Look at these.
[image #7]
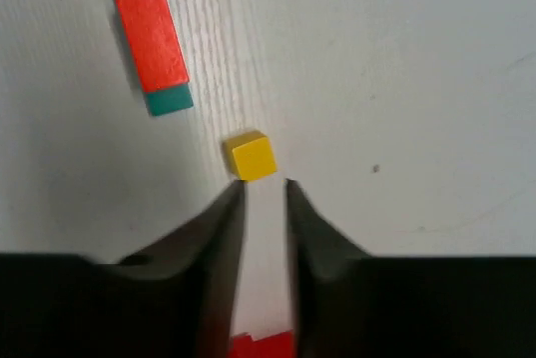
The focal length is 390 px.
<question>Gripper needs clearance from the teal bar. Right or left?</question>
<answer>Right.</answer>
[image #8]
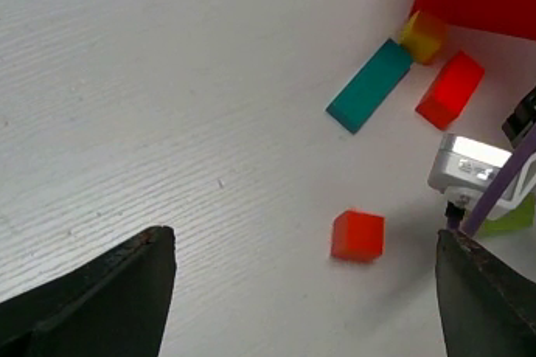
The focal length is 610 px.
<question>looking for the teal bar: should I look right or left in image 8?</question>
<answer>Right.</answer>
